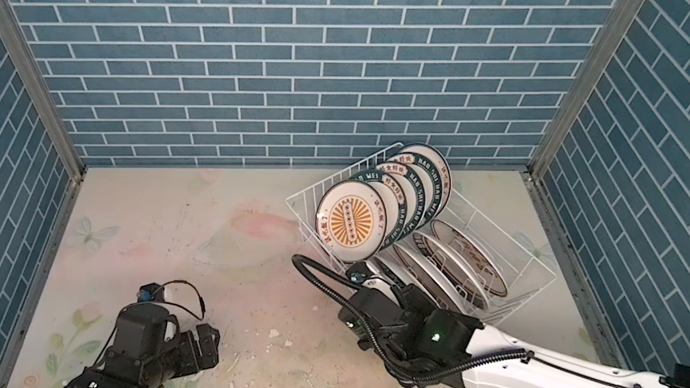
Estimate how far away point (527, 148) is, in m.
1.242
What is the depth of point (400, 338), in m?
0.599
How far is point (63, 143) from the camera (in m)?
1.182
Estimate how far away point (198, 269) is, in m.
1.046
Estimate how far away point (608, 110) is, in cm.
100.8
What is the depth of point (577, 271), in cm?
110.8
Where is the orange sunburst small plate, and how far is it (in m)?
(352, 218), 1.035 m
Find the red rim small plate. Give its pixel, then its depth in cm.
(446, 185), 102.9 cm
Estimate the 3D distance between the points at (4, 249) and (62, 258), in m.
0.122
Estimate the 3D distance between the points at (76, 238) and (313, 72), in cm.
64.8
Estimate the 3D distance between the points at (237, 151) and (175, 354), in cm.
63.2
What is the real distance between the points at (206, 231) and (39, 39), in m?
0.526
